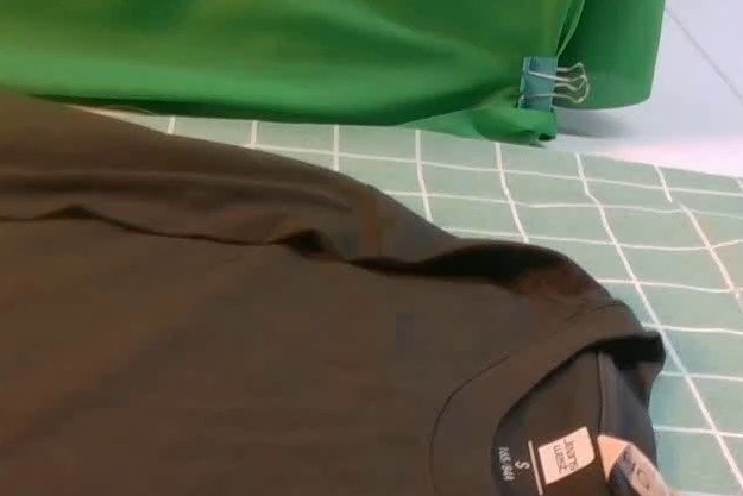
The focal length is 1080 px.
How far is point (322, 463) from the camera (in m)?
0.408
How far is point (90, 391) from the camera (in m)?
0.426
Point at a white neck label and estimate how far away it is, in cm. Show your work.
Position in the image: (565, 457)
Edge pixels: (536, 469), (592, 444)
Size in pixels = sqrt((592 - 536)^2 + (469 - 444)^2) = 61 px
True size: about 2.4 cm
Distance = focal length * true size / size in pixels = 1080 * 2.4 / 61 = 42.5 cm
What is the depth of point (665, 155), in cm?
70.0
